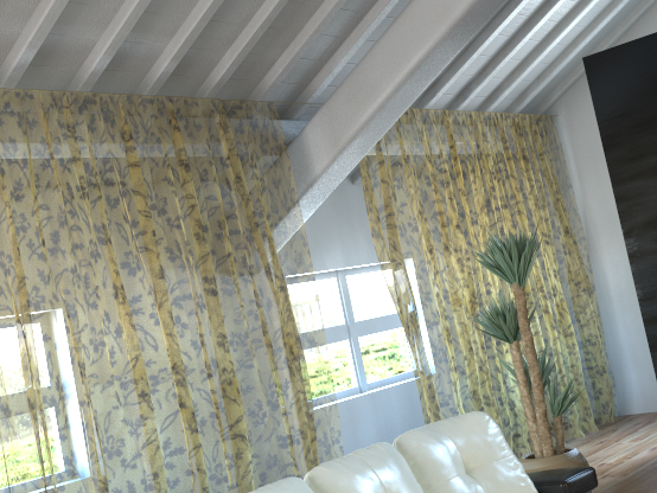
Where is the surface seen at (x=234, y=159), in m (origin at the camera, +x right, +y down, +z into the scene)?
(-1.42, -1.32, 15.93)

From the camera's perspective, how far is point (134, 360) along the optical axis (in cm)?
1384

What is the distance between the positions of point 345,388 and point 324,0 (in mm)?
3067

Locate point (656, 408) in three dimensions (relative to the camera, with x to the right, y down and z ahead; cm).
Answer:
(265, 131, 847)

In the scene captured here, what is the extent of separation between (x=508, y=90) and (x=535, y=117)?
295 inches

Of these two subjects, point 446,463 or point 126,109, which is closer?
point 446,463

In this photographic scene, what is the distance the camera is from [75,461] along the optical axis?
916 centimetres

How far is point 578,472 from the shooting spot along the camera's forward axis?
3884 mm

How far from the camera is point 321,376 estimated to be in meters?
10.9

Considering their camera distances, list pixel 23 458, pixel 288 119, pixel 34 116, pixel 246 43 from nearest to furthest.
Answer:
pixel 246 43, pixel 288 119, pixel 23 458, pixel 34 116

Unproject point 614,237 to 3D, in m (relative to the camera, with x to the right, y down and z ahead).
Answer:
(2.36, -0.07, 8.58)

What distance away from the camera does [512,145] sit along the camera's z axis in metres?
15.1

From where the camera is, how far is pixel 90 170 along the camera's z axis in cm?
1027

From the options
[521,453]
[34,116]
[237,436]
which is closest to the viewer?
[34,116]

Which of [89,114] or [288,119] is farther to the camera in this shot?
[89,114]

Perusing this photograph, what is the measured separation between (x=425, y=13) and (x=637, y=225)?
2.10 m

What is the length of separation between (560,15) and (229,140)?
8.90 metres

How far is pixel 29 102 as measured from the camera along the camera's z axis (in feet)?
32.5

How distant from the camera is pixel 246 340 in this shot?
35.2 feet

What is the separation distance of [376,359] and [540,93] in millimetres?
2614

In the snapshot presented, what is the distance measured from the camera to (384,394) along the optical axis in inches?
307

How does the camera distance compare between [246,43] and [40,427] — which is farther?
[40,427]

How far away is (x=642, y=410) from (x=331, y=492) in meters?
5.91
